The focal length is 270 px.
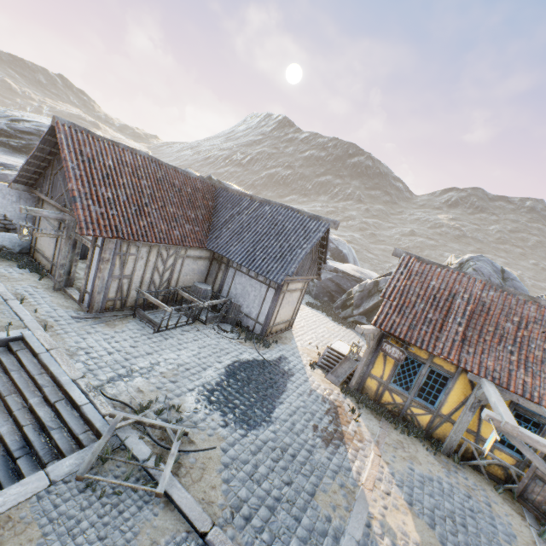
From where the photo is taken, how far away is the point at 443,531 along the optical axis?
627 centimetres

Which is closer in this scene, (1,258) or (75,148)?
(75,148)

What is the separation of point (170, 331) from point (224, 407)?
4128 millimetres

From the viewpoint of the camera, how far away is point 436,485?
7570 mm

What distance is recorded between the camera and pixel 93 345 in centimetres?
819

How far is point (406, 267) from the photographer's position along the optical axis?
11219 millimetres

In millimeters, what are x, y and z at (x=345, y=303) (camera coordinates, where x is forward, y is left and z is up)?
(21047, -5558, -2335)

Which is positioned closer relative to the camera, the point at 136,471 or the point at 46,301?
the point at 136,471

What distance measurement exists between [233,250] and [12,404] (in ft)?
27.9

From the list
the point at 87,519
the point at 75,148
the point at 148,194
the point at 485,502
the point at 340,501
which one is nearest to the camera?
the point at 87,519

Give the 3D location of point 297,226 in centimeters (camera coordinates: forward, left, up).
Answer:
(1271, -113, 216)

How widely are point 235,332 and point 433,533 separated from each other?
28.6 ft

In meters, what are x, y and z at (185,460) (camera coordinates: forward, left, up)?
(5.77, 1.85, -3.96)

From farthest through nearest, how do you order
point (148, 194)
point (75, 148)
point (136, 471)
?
1. point (148, 194)
2. point (75, 148)
3. point (136, 471)

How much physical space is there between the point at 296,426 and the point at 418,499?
3397 mm

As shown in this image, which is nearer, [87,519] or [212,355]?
[87,519]

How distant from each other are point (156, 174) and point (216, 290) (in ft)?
19.5

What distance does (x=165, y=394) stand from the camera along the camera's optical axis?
732 centimetres

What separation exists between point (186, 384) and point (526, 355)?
35.1 feet

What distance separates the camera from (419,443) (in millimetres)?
9117

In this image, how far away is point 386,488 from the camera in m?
6.88

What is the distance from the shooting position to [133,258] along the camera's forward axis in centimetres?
1014

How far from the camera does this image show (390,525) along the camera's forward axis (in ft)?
19.6
